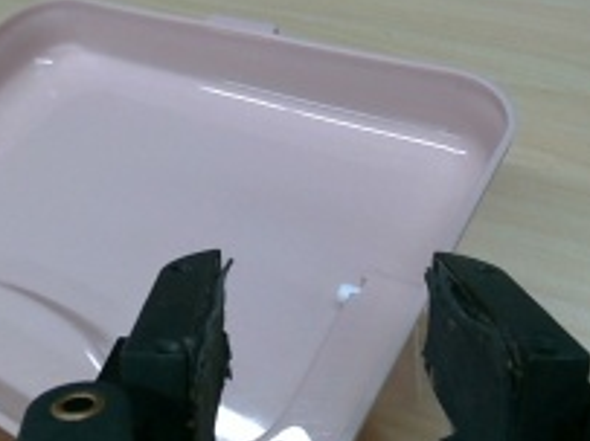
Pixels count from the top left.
What's the straight distance from the spot at pixel 527,53 over to the spot at pixel 33,129? Give it in centimetres. Round it.
Around 25cm.

Along the viewing direction, how far away is the spot at pixel 530,97? Give it in centimetres. Round it.
The camera is 33cm from the spot at pixel 530,97.

What's the distance to the spot at pixel 440,149 from the camera position? Give it in centimetres. Round it.
About 23cm from the camera.

